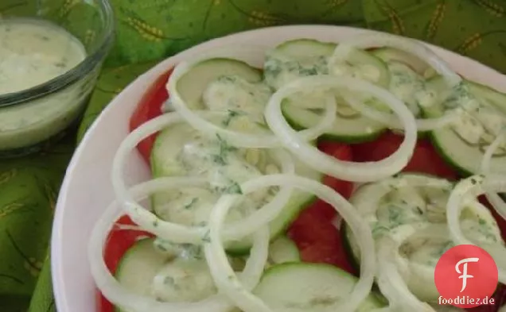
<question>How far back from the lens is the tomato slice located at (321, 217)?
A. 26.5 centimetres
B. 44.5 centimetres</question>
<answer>B.</answer>
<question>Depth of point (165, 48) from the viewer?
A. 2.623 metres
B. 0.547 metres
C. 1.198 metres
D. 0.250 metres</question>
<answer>B.</answer>
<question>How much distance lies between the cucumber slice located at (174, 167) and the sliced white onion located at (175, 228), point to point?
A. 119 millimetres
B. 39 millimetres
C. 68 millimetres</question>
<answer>B.</answer>
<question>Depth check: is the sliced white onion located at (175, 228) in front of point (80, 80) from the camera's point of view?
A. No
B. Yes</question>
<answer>B.</answer>
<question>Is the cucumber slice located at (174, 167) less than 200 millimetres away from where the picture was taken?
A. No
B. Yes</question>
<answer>A.</answer>
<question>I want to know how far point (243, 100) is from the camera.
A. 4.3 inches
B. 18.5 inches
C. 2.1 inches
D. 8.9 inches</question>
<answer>B.</answer>
